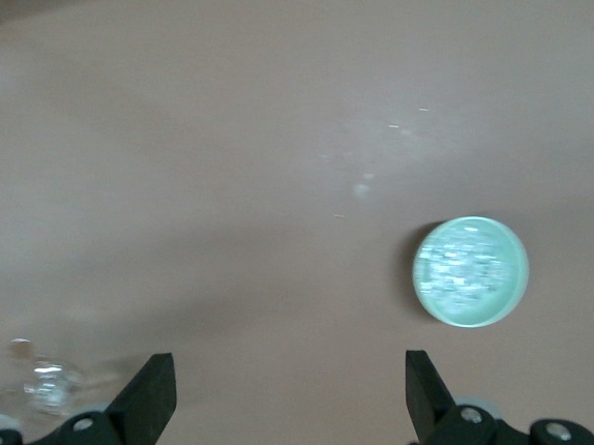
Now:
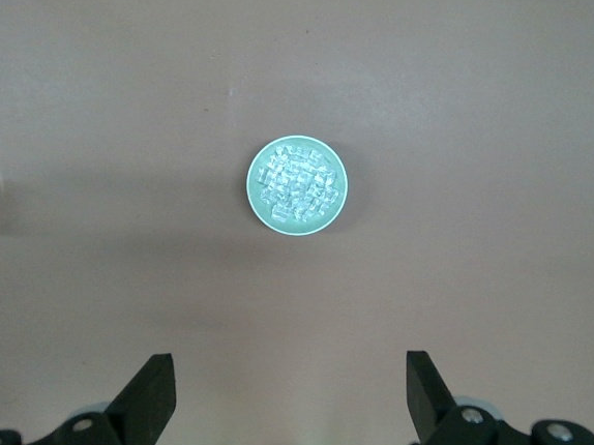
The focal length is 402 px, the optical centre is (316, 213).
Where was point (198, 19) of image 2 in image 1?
[313, 128]
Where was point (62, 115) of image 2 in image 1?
[192, 266]
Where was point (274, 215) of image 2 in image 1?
[445, 307]
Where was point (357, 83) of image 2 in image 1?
[489, 145]
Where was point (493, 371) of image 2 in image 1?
out of view
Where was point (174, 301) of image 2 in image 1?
[354, 434]
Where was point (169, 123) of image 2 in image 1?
[307, 242]
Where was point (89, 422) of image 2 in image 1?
on the gripper
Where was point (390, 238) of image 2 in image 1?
[567, 294]
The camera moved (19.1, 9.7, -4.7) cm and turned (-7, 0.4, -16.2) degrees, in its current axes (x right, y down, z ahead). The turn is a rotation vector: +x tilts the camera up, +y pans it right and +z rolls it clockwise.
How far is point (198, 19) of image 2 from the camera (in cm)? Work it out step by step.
Same point in image 1: (313, 128)
Lens distortion: small
With the camera's turn undone = (313, 128) rotated by (7, -0.4, 16.2) degrees = (342, 78)
Parallax in x = 342 − 198 = 144 px
Pixels from centre = 342 − 316 = 26 px
Depth = (focal length × move right − pixels from centre × move ahead) / parallax = (402 × 19.1 − 26 × (-4.7)) / 144 = (7678.2 − (-122.2)) / 144 = 7800.4 / 144 = 54.2 cm
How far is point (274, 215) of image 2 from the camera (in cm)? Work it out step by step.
Same point in image 1: (445, 307)
Lens distortion: small
With the camera's turn undone = (445, 307) rotated by (7, -0.4, 16.2) degrees = (415, 288)
Parallax in x = 415 − 274 = 141 px
Pixels from centre = 415 − 316 = 99 px
Depth = (focal length × move right − pixels from centre × move ahead) / parallax = (402 × 19.1 − 99 × (-4.7)) / 141 = (7678.2 − (-465.3)) / 141 = 8143.5 / 141 = 57.8 cm
